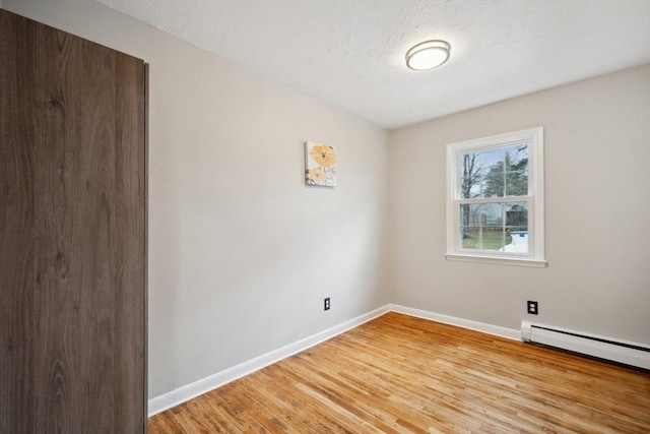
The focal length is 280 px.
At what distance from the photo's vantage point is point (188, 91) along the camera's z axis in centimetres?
195

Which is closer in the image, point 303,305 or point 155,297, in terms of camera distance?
point 155,297

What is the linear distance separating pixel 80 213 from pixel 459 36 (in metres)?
2.33

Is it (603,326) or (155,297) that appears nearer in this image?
(155,297)

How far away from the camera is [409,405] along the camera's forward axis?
183cm

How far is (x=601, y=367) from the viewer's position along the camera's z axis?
2275 mm

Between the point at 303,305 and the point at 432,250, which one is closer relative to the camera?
the point at 303,305

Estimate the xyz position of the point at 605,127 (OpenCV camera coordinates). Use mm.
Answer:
(2420, -770, 2438)

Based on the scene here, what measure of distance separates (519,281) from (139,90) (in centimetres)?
343

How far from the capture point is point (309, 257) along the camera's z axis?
2748 mm

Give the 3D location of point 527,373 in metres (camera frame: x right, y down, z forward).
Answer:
(1.57, 1.21, 2.20)

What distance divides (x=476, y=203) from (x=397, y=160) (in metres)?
1.13

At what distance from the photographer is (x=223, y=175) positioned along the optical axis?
2.13 metres

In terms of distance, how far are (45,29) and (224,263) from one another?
1.53 m

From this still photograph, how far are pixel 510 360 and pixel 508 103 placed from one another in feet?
8.10

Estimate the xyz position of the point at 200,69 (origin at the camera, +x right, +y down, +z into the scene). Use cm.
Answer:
(-88, -105, 201)

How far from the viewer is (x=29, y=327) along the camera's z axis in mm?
984

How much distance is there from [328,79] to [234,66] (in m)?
0.79

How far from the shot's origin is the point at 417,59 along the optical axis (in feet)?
6.79

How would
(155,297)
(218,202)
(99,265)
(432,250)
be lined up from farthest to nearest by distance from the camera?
(432,250) > (218,202) > (155,297) > (99,265)

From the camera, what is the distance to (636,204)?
2.31 meters

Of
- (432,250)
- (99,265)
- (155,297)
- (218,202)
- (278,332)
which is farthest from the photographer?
(432,250)

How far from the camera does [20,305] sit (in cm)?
97
